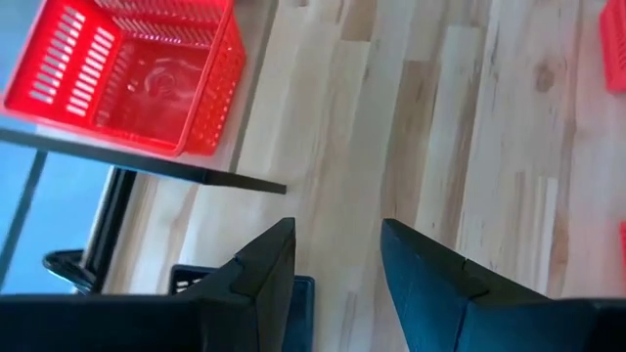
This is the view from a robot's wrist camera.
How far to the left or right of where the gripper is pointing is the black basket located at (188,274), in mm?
147 millimetres to the left, more or less.
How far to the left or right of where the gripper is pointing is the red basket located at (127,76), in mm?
173 millimetres to the left, more or less.
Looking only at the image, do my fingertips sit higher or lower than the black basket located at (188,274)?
In the image, the fingertips appear higher than the black basket located at (188,274).
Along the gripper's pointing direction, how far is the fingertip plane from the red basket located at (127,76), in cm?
About 18.8 centimetres along the axis.
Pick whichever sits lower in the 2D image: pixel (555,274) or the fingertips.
In the 2D image, pixel (555,274) appears lower than the fingertips.
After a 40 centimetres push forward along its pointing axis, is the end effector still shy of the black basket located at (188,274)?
no
